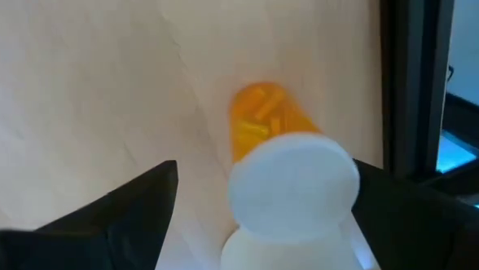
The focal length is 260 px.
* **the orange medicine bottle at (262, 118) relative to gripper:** 3mm to the right / 18mm up / 17mm forward
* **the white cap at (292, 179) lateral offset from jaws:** 9mm to the right
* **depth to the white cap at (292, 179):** 87mm
